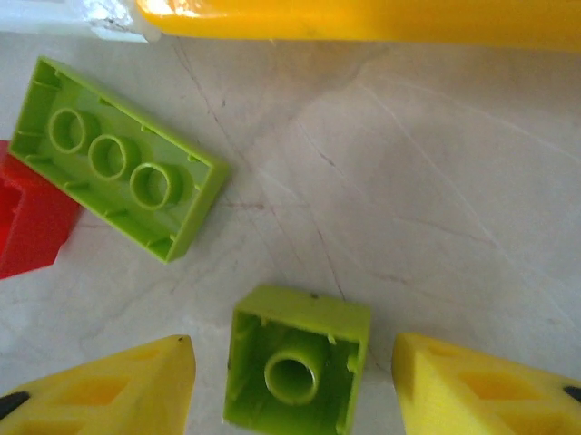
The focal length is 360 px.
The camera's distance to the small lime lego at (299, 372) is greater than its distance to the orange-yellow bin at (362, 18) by 3.2 centimeters.
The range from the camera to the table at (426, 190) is 9.1 centimeters.
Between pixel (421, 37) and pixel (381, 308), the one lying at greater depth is pixel (381, 308).
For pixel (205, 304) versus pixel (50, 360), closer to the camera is pixel (205, 304).
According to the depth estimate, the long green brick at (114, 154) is 10.4 centimeters from the camera.
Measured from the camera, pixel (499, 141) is 8.5 centimeters away.
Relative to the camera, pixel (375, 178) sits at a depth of 9.4 centimeters.
